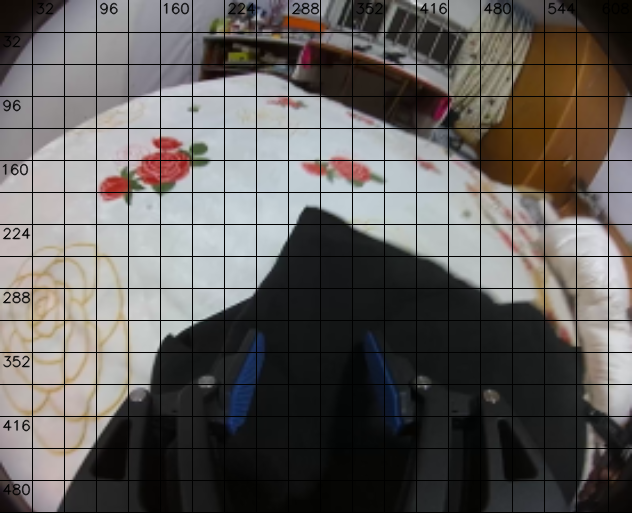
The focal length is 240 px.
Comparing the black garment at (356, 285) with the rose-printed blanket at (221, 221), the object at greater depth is the rose-printed blanket.
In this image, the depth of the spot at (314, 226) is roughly 7 inches.
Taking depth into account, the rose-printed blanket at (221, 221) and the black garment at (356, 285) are 7 inches apart.
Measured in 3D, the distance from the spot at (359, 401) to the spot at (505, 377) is 5 inches.
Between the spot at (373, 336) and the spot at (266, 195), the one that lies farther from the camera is the spot at (266, 195).
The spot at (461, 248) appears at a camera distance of 15 inches.
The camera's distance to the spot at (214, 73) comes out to 46 inches.
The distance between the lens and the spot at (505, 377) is 5 inches.
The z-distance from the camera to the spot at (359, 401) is 4 inches.
